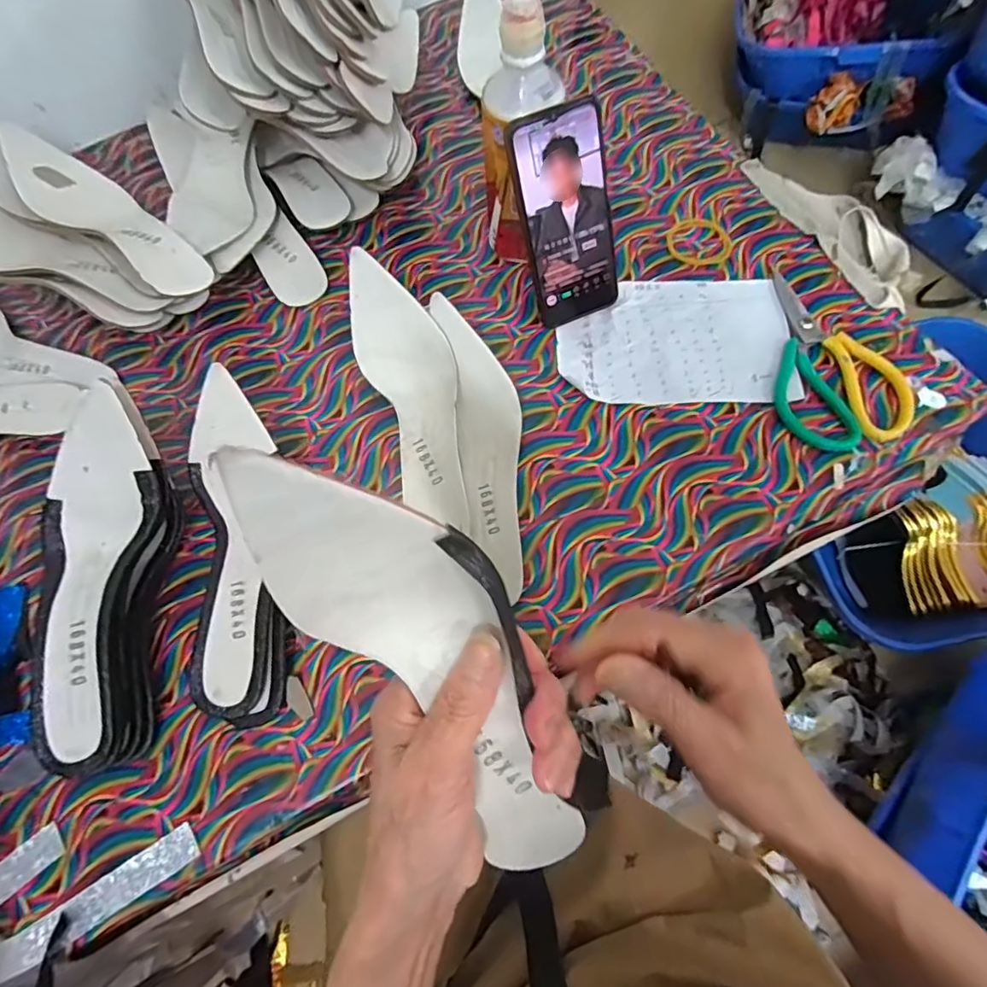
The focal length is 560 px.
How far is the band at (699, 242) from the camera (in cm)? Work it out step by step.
Opposite edges: (665, 243), (732, 243)
Real span across the line of sight: about 6.4 cm
Span in the image = 732 - 665 = 67 px
Distance = focal length * real span / span in the image = 560 * 6.4 / 67 = 53.5 cm
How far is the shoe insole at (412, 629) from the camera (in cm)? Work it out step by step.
Opposite edges: (233, 449), (568, 857)
Real span across the line of sight: about 22.4 cm
Span in the image = sqrt((568 - 233)^2 + (857 - 449)^2) = 528 px
Distance = focal length * real span / span in the image = 560 * 22.4 / 528 = 23.8 cm
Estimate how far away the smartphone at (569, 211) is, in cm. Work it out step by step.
Opposite edges: (549, 107), (584, 316)
Real span across the line of sight: about 17.4 cm
Span in the image = sqrt((584 - 549)^2 + (316 - 107)^2) = 212 px
Distance = focal length * real span / span in the image = 560 * 17.4 / 212 = 46.0 cm
